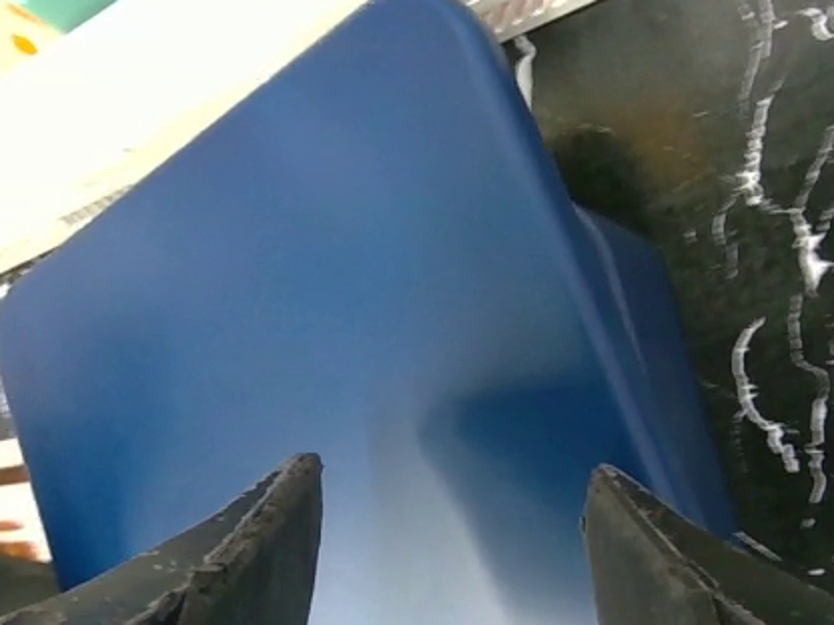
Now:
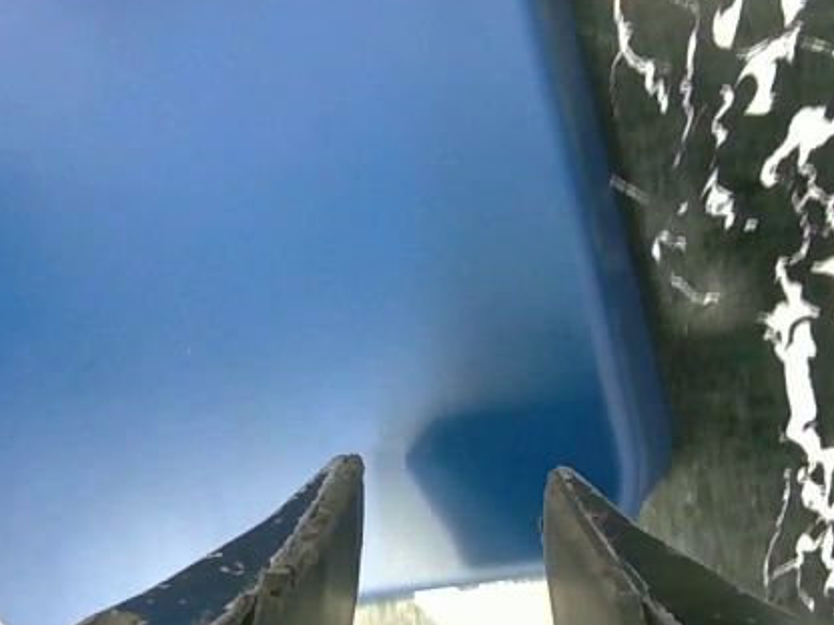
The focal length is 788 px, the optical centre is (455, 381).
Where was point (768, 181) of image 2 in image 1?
out of view
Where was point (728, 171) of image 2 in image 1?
out of view
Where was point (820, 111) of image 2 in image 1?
out of view
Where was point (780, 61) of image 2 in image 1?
out of view
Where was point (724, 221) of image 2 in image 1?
out of view
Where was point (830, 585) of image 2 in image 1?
out of view
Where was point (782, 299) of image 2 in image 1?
out of view
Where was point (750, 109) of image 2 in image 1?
out of view
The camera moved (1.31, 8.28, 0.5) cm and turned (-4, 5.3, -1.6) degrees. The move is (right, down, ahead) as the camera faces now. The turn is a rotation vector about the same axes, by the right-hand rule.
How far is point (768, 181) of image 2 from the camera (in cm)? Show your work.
In image 1: out of view, so can't triangulate
Depth ≈ 19.8 cm
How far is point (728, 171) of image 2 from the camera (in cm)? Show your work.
In image 1: out of view, so can't triangulate
Depth ≈ 20.2 cm
